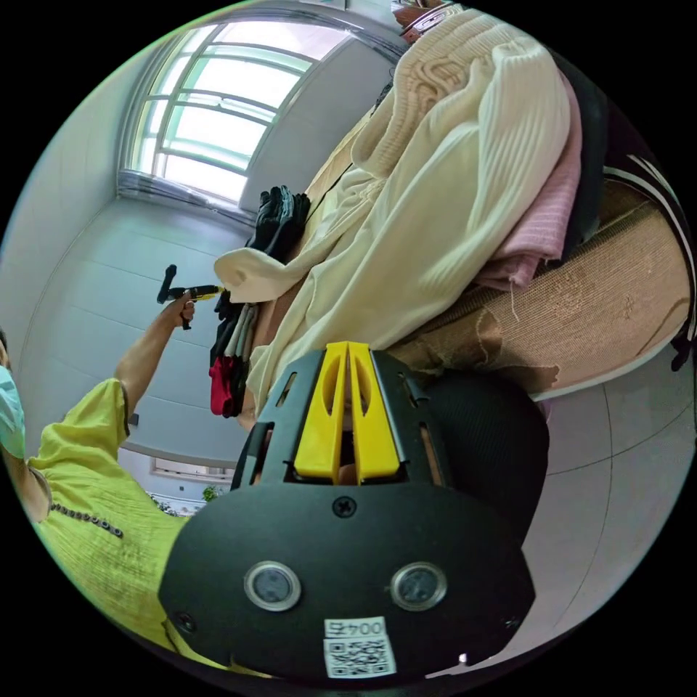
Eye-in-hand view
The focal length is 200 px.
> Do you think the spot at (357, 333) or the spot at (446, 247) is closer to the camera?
The spot at (446, 247).
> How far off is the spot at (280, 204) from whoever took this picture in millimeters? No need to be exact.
922 mm.
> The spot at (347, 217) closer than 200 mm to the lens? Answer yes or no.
No.
